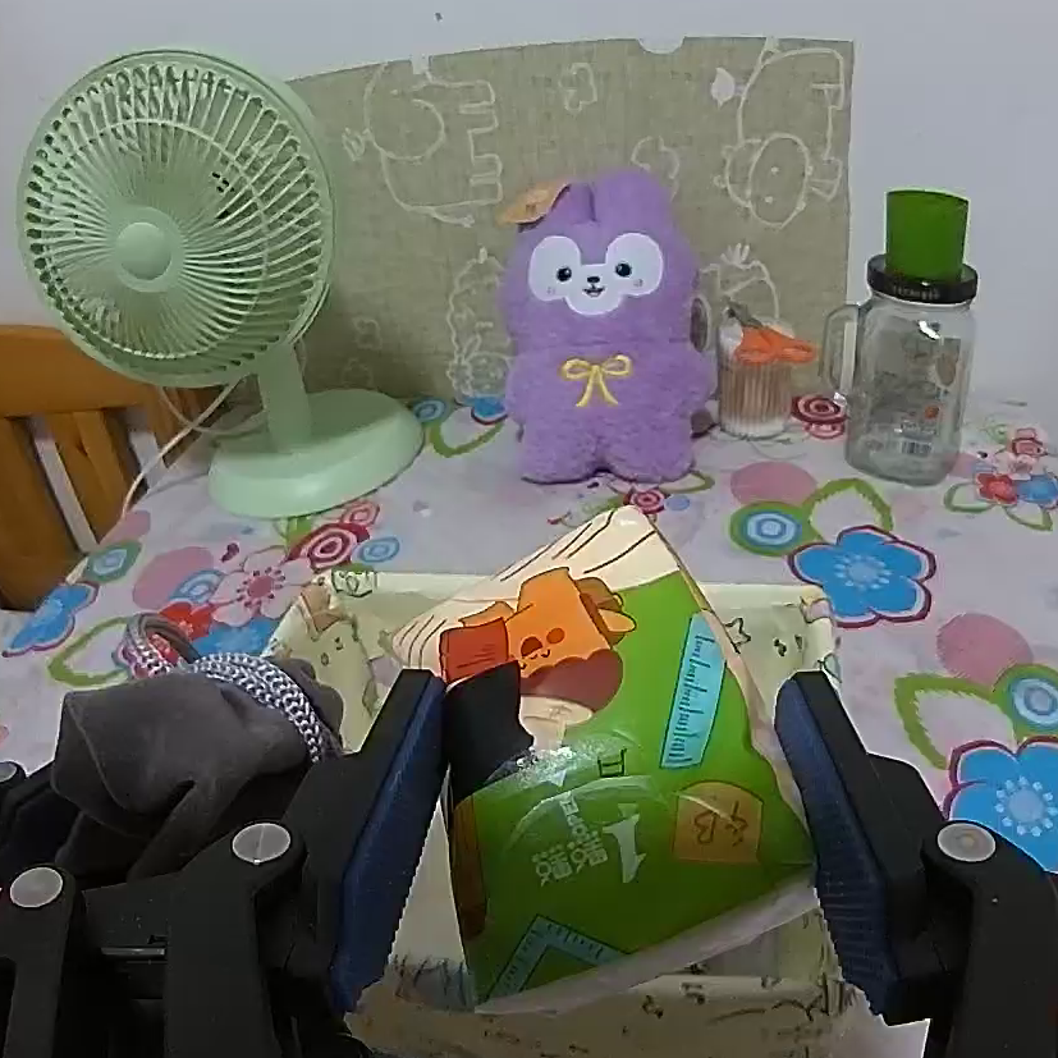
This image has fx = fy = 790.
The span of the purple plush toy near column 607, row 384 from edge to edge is 119mm.
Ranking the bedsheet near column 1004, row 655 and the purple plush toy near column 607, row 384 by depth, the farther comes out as the purple plush toy.
